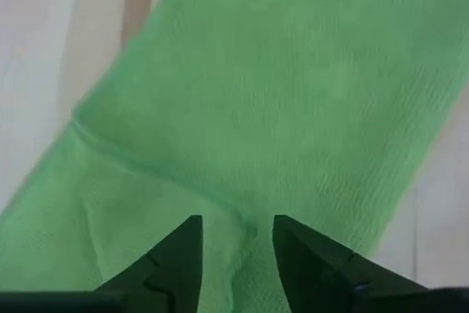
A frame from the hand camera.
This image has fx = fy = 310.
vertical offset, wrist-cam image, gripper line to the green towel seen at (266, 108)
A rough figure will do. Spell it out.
Up by three centimetres.
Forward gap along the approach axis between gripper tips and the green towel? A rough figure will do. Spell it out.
Six centimetres.
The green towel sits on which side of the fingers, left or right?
Right.
